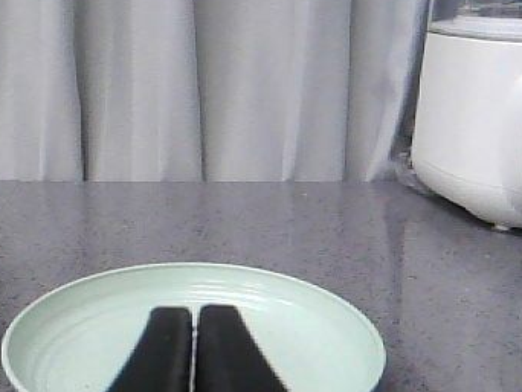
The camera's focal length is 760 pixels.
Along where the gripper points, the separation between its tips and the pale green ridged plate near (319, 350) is 25.2 cm.
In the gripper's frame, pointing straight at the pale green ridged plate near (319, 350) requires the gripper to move down.
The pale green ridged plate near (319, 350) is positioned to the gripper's right.
